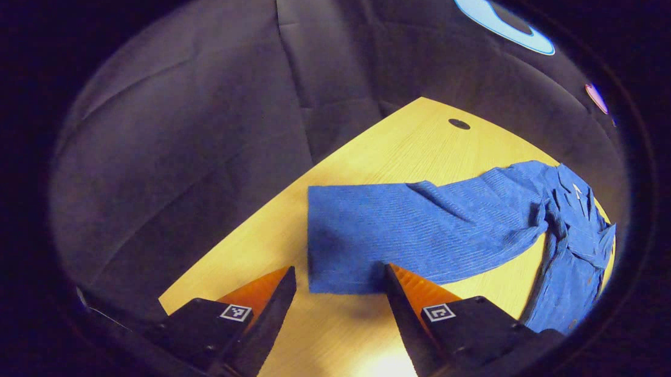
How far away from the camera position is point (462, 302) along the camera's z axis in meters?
0.06

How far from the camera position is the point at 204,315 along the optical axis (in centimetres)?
5.4

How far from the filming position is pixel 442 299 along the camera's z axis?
7.8 cm

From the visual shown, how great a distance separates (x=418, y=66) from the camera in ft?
1.14

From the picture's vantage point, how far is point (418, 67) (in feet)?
1.14

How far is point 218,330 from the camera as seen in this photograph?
0.150 feet

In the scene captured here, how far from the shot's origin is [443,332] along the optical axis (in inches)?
1.85
